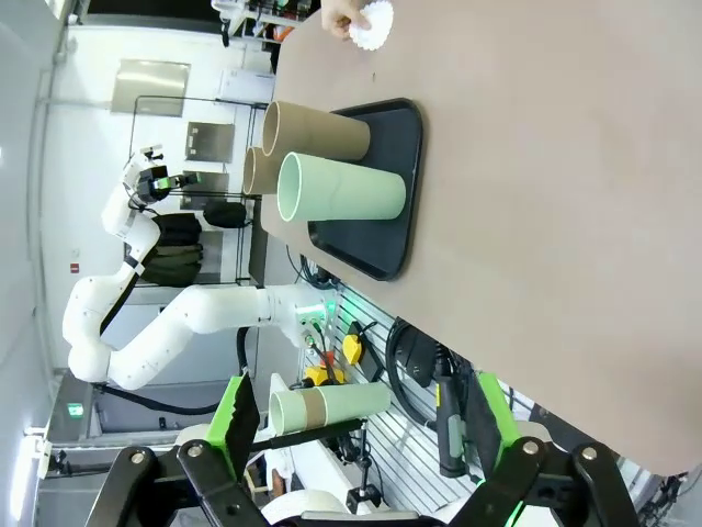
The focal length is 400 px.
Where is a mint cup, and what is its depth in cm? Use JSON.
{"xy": [320, 189], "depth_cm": 46.1}
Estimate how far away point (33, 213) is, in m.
3.089
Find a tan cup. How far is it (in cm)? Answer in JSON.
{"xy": [298, 129], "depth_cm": 54.9}
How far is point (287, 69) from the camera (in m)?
0.979
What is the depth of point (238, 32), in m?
3.358
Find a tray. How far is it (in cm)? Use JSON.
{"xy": [374, 246], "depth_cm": 61.0}
